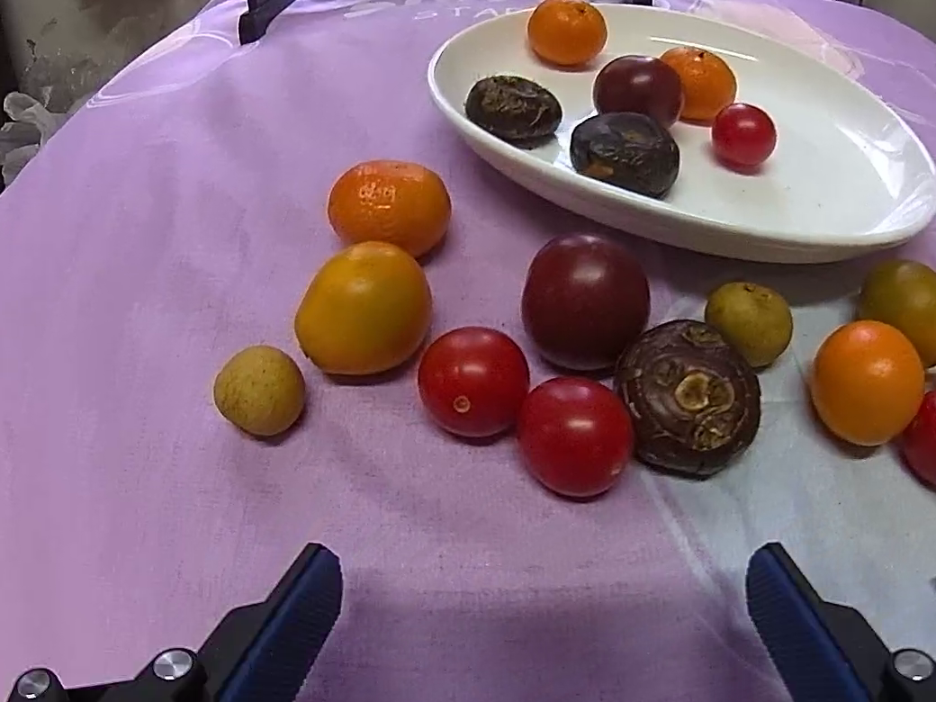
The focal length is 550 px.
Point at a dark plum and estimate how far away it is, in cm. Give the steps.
Position in the image: (585, 302)
Edge pixels: (521, 298), (650, 308)
Size in the image = sqrt((650 - 521)^2 + (308 - 298)^2) = 129 px
Physical size: about 3.7 cm
Depth = focal length * physical size / size in the image = 550 * 3.7 / 129 = 15.8 cm
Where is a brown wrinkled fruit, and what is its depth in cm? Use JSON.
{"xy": [687, 397], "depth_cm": 14.1}
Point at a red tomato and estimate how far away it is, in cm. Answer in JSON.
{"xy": [742, 136], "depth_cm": 21.1}
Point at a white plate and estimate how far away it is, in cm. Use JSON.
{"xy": [849, 208], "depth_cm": 21.8}
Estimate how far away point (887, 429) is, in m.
0.140
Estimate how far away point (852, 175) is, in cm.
23.7
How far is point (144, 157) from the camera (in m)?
0.229
